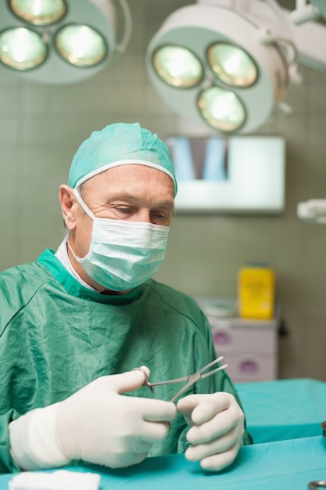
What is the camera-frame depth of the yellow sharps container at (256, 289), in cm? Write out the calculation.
Edge pixels: (257, 266), (257, 319)
Actual size parallel to the image plane ≈ 36.7 cm
Apparent size = 319 − 266 = 53 px
Focal length ≈ 520 px
Depth = focal length × actual size / apparent size = 520 × 36.7 / 53 = 360.1 cm
